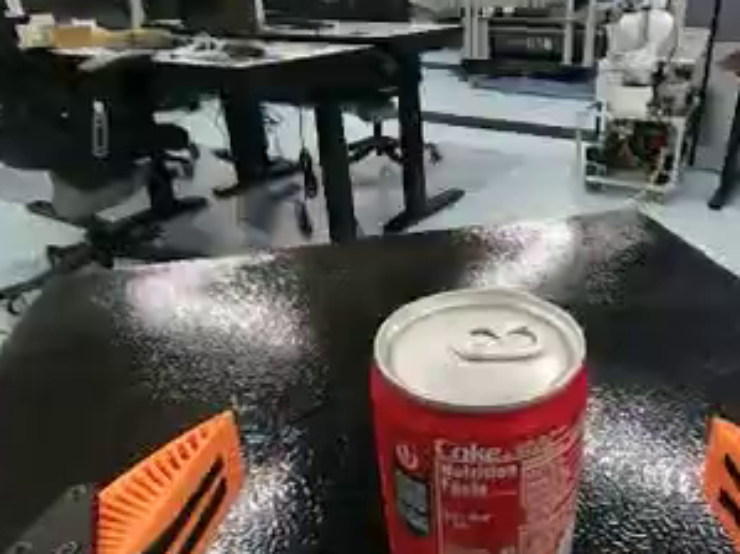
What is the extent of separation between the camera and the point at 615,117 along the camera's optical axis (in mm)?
2797

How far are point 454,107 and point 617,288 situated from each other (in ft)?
15.234

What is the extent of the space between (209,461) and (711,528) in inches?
7.16

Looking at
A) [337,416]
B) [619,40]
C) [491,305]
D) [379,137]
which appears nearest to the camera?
[491,305]

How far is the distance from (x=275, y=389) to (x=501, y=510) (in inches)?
8.08

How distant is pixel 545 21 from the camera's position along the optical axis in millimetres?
5484

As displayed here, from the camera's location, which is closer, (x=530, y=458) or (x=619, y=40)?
(x=530, y=458)

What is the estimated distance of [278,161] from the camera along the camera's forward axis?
3.660m

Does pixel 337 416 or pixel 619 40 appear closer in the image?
pixel 337 416

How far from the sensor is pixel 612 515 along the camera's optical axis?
21.6 centimetres

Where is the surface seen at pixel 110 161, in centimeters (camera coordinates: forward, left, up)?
(197.0, 77.0, 34.2)

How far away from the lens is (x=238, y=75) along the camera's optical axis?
1700mm

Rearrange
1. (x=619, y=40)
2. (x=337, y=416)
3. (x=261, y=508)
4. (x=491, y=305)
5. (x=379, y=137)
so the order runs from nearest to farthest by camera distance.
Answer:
(x=491, y=305), (x=261, y=508), (x=337, y=416), (x=619, y=40), (x=379, y=137)

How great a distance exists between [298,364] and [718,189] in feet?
9.551

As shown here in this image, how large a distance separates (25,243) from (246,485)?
2893 mm

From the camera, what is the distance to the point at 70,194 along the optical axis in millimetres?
2147

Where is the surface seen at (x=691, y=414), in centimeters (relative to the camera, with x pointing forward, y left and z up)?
(26.1, -15.5, -6.6)

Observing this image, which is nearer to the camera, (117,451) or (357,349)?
(117,451)

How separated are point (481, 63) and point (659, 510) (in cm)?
618.7

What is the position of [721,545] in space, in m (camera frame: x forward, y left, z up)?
(0.196, -0.129, -0.100)

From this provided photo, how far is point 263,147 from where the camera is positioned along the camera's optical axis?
361.2cm

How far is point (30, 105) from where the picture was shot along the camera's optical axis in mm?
1825

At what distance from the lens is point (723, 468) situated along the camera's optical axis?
154 mm
